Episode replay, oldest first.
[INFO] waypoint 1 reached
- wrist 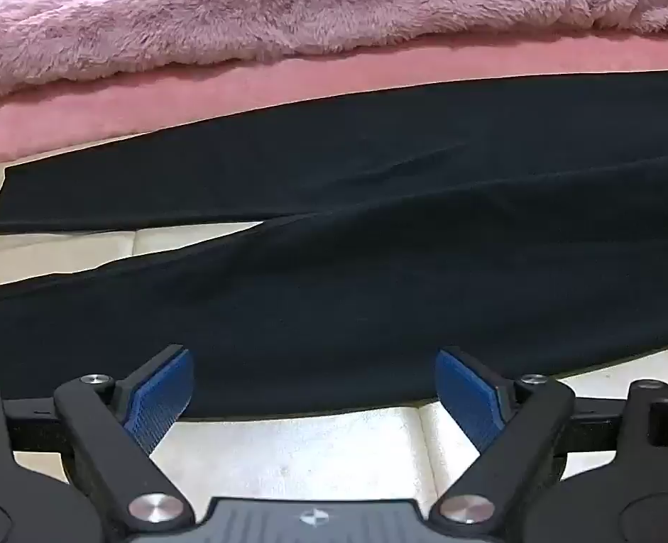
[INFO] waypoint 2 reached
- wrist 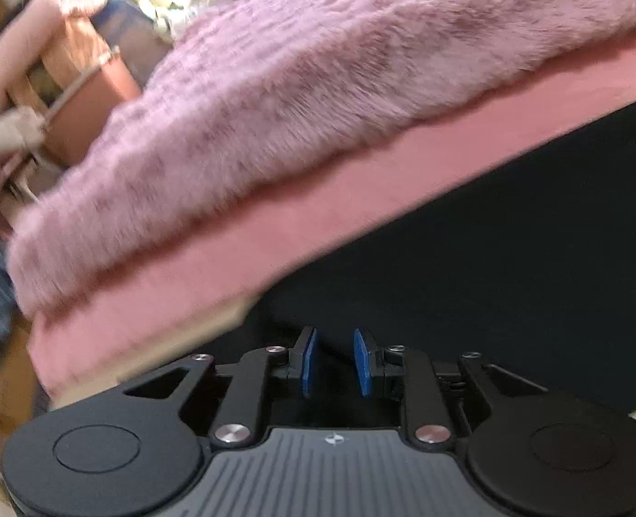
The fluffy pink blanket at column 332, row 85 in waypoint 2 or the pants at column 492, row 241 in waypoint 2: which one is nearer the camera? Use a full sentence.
Of the fluffy pink blanket at column 332, row 85 in waypoint 2 and the pants at column 492, row 241 in waypoint 2, nearest the camera position is the pants.
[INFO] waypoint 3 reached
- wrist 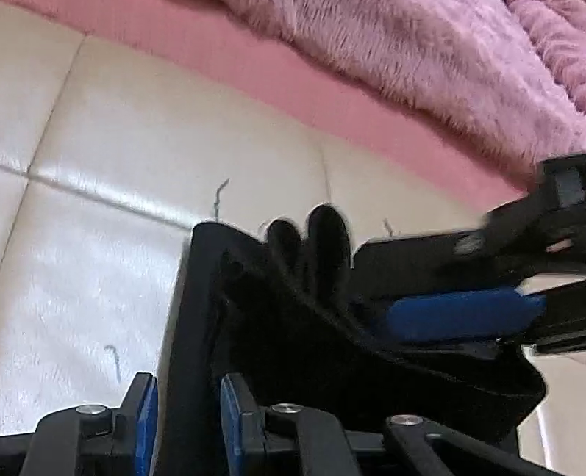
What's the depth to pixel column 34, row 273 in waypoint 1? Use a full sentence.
Pixel column 34, row 273 in waypoint 1 is at a depth of 0.42 m.
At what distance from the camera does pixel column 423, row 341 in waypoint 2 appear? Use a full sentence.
Pixel column 423, row 341 in waypoint 2 has a depth from the camera of 0.18 m.
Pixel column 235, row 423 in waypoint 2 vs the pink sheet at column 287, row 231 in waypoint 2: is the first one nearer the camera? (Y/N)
Y
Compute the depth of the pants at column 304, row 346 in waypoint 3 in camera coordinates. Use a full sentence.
From the lens, the pants at column 304, row 346 in waypoint 3 is about 0.17 m away.
